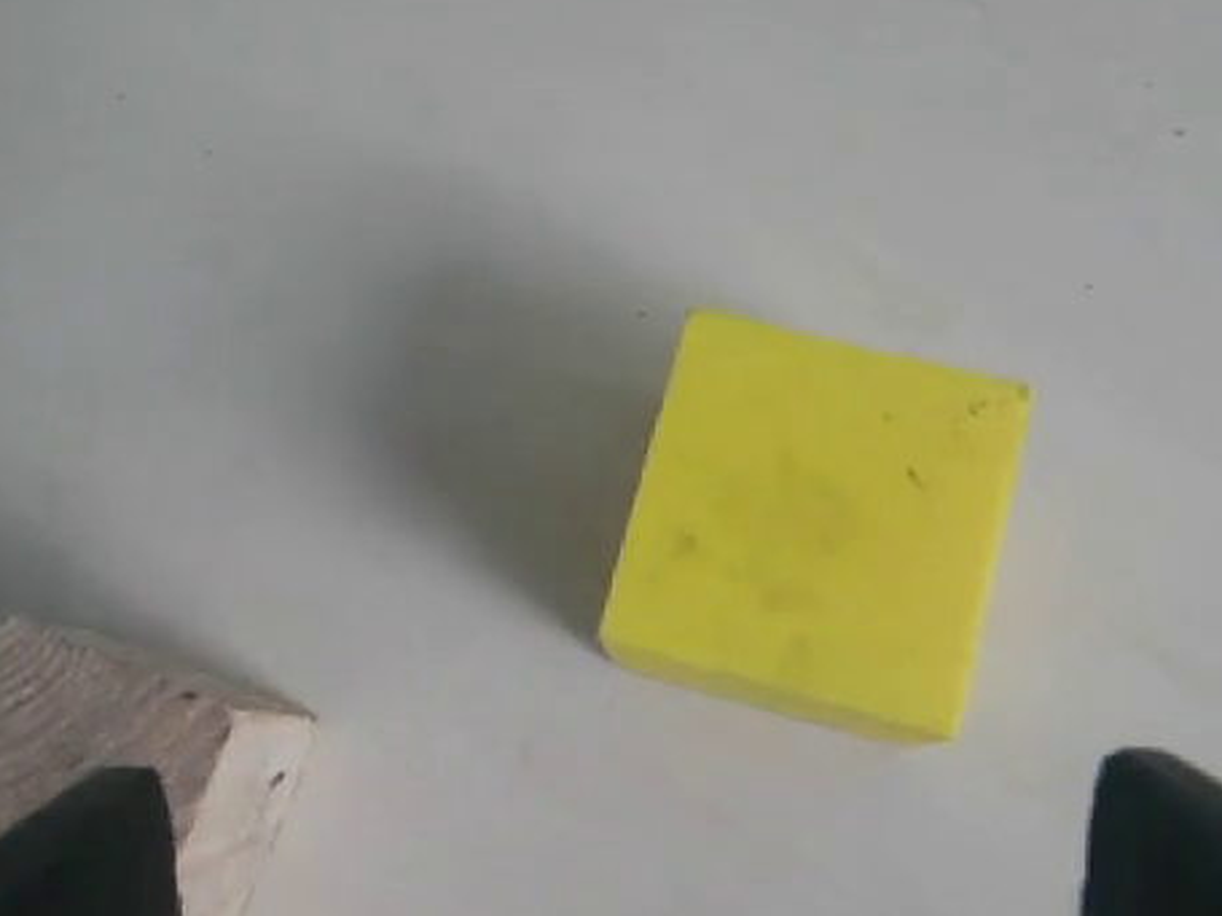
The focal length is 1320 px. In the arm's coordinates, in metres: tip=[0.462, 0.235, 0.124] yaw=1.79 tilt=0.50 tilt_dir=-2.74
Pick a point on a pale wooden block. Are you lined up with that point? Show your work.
Pale wooden block: pixel (57, 702)
Going straight down, the gripper lands at: (682, 755)
Offset right in the picture ≈ -0.108 m
Offset up in the picture ≈ 0.011 m
Picture right, in the arm's axes = (cos(yaw), sin(yaw)) = (cos(1.79), sin(1.79)) = (-0.217, 0.976)
Picture up, in the arm's axes = (-sin(yaw), cos(yaw)) = (-0.976, -0.217)
Move = offset right · picture right + offset up · picture up = -0.108 · (-0.217, 0.976) + 0.011 · (-0.976, -0.217) = (0.013, -0.108) m
Goal = tip + move = (0.462, 0.235) + (0.013, -0.108) = (0.475, 0.127) m
Length of the move = √(0.013² + (-0.108)²) = 0.109 m
Lined up (within 0.02 m)? 0.109 ≥ 0.02, so no
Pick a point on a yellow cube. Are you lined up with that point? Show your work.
Yellow cube: pixel (820, 511)
Going straight down, the gripper lands at: (682, 755)
Offset right in the picture ≈ 0.024 m
Offset up in the picture ≈ 0.044 m
Picture right, in the arm's axes = (cos(yaw), sin(yaw)) = (cos(1.79), sin(1.79)) = (-0.217, 0.976)
Picture up, in the arm's axes = (-sin(yaw), cos(yaw)) = (-0.976, -0.217)
Move = offset right · picture right + offset up · picture up = 0.024 · (-0.217, 0.976) + 0.044 · (-0.976, -0.217) = (-0.048, 0.014) m
Goal = tip + move = (0.462, 0.235) + (-0.048, 0.014) = (0.414, 0.249) m
Length of the move = √((-0.048)² + 0.014²) = 0.050 m
Lined up (within 0.02 m)? 0.050 ≥ 0.02, so no
